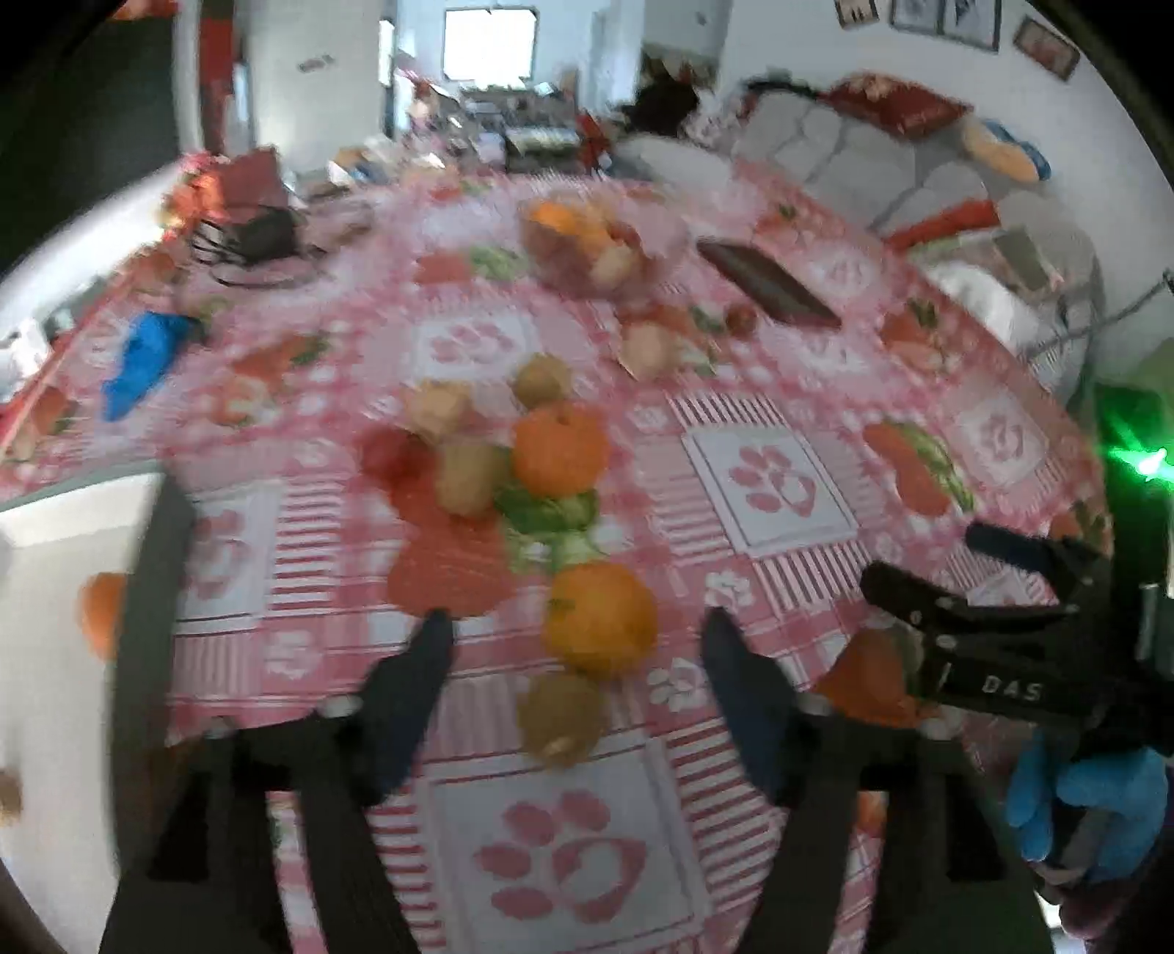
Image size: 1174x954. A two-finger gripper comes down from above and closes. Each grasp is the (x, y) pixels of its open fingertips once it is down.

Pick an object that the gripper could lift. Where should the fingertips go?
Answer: [[580, 360], [710, 365]]

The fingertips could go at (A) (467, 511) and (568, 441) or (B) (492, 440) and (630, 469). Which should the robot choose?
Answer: B

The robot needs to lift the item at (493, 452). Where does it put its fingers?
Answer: [[505, 439], [545, 522]]

